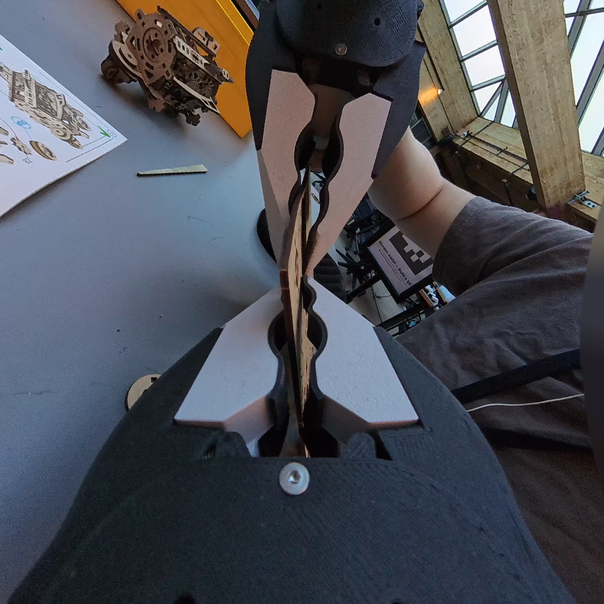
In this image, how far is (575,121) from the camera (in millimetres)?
3566

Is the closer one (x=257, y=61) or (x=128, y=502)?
(x=128, y=502)

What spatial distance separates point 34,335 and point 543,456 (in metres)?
0.355

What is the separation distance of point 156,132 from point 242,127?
0.219 meters

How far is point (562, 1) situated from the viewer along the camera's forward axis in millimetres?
2820

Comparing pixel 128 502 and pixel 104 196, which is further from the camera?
pixel 104 196

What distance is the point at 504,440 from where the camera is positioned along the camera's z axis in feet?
0.748

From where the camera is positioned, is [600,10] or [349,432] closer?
[349,432]

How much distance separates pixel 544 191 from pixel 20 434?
20.001ft

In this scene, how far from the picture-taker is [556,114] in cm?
350.6

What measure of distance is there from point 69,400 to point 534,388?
0.351 metres

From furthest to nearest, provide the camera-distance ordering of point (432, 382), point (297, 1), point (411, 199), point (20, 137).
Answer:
point (411, 199) > point (20, 137) > point (297, 1) > point (432, 382)

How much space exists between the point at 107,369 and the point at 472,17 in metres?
7.863

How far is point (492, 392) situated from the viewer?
0.837 ft

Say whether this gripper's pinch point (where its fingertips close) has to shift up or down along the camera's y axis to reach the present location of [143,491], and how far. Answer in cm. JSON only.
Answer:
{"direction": "down", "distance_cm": 5.1}

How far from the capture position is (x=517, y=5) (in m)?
2.844

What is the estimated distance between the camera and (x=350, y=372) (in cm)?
7.7

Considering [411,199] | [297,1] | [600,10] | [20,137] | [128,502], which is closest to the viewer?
[128,502]

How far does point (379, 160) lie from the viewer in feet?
0.452

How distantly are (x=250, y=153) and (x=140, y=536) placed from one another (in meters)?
0.516

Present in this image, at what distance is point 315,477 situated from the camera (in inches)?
1.99

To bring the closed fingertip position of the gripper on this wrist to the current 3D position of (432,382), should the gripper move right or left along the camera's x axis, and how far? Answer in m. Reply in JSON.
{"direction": "right", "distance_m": 0.039}

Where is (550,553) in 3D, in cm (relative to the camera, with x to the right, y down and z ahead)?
(17.8, 18.0, 18.2)

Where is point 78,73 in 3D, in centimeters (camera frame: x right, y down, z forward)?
(-19.1, -19.5, 21.6)

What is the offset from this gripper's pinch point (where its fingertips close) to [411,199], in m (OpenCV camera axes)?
(0.158, -0.132, 0.211)

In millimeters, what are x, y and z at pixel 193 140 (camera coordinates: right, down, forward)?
(-134, -200, 313)

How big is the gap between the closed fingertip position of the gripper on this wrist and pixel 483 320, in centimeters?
27.5
